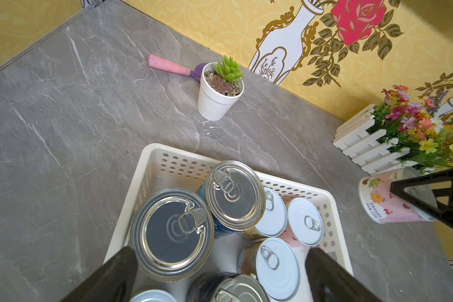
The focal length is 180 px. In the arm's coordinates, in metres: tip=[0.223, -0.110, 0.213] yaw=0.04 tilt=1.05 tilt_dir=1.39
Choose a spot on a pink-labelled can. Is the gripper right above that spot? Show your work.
Pink-labelled can: pixel (382, 198)
Going straight down, the gripper lands at: (182, 262)
Gap right in the picture ~ 0.292 m
Gap up in the picture ~ 0.079 m
Picture right, in the arm's axes = (cos(yaw), sin(yaw)) = (cos(0.04), sin(0.04)) = (0.999, 0.040)
Picture up, in the arm's axes = (-sin(yaw), cos(yaw)) = (-0.040, 0.999)
Move = gap right * picture right + gap up * picture up = 0.292 * (0.999, 0.040) + 0.079 * (-0.040, 0.999) = (0.289, 0.091) m
Target = tip + move = (0.223, -0.110) + (0.289, 0.091) = (0.512, -0.019) m
Distance to move = sqrt(0.289**2 + 0.091**2) = 0.303 m
Lined up (within 0.02 m)? 0.303 >= 0.02, so no
